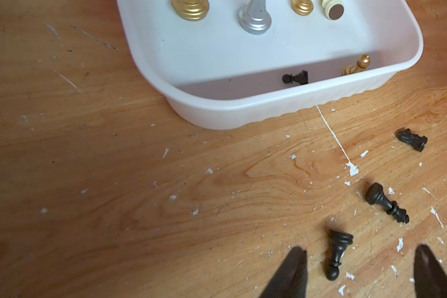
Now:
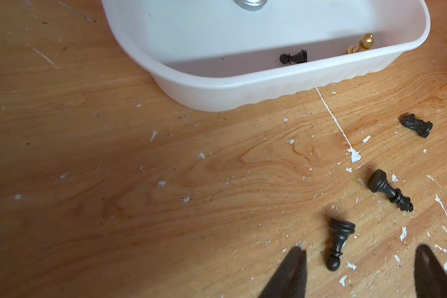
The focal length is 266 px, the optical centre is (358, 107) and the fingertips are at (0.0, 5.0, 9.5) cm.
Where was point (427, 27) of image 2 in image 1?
[420, 48]
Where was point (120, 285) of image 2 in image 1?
[134, 293]
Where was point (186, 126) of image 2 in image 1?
[196, 143]
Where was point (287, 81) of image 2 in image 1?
[289, 100]
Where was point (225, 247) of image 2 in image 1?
[231, 258]
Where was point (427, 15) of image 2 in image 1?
[420, 36]
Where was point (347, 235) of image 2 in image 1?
[346, 245]
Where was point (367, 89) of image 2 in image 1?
[364, 106]
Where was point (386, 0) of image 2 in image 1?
[382, 21]
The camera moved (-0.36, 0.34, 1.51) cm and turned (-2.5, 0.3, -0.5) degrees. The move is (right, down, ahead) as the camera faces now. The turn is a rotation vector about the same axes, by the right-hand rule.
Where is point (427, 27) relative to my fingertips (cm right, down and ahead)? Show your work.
Same point in image 1: (420, 48)
Lens distortion: small
Without the rotation = (420, 48) rotated by (2.5, -0.3, 0.5) degrees = (420, 36)
Parallax in y = 36 − 27 = 9 px, too small to triangulate
Depth ≈ 25.2 cm
Right of the camera ≈ 6.4 cm
Down from the camera ≈ -7.1 cm
Offset = (right, down, depth) − fingertips = (6.4, -7.1, 25.2) − (0.0, 5.0, 9.5) = (6.4, -12.1, 15.7) cm
Would closing now pinch that exact spot? no
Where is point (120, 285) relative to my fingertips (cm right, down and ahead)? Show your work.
Same point in image 1: (134, 293)
Lens distortion: small
Without the rotation = (134, 293) rotated by (2.5, -0.3, 0.5) degrees = (137, 275)
Parallax in x = 137 − 120 = 17 px
Pixels from centre = 137 − 358 = -221 px
Depth = (focal length × move right − pixels from centre × move ahead) ÷ parallax = (266 × (-0.36) − (-221) × 1.51) ÷ 17 = (-95.76 − (-333.71)) ÷ 17 = 237.95 ÷ 17 = 14.0 cm
Right of the camera ≈ -12.6 cm
Down from the camera ≈ 8.8 cm
Offset = (right, down, depth) − fingertips = (-12.6, 8.8, 14.0) − (0.0, 5.0, 9.5) = (-12.6, 3.8, 4.5) cm
Would closing now pinch that exact spot? no
